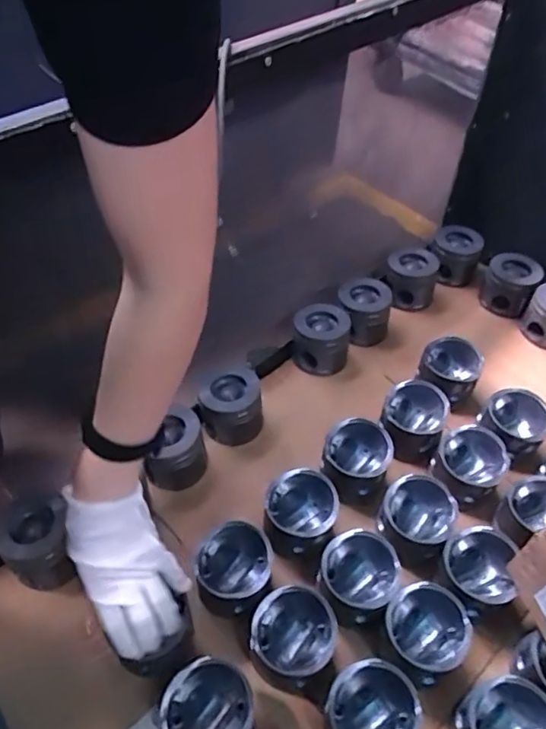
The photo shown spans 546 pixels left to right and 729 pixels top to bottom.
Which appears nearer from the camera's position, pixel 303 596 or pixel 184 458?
pixel 303 596

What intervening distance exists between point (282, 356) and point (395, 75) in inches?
51.79

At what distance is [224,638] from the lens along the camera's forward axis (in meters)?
0.66

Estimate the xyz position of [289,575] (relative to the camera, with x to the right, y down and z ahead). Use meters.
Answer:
(0.019, 0.250, 0.684)

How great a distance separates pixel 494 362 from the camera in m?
0.93

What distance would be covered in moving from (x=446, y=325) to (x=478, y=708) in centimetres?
58.4

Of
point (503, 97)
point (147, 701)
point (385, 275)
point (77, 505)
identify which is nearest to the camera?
point (77, 505)

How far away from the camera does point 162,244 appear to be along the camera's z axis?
1.213 feet

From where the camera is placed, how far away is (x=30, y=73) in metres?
0.66

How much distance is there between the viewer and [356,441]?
759mm

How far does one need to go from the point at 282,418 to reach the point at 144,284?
1.581ft

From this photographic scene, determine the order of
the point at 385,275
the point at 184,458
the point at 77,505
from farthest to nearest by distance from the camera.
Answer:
the point at 385,275 → the point at 184,458 → the point at 77,505

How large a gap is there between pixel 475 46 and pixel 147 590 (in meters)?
1.60

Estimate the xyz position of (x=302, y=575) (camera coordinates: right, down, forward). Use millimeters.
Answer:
(34, 248, 681)

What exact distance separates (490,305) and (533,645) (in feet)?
1.81

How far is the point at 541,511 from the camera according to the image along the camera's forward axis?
712 millimetres

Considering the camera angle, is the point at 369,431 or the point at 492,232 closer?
the point at 369,431

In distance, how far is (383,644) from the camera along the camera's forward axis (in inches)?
24.25

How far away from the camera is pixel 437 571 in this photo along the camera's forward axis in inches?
25.64

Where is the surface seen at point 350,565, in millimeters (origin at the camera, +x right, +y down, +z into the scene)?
(87, 223, 645)

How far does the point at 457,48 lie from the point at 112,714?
1.71 metres

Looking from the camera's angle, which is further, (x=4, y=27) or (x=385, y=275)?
(x=385, y=275)

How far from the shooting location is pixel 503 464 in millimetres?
714
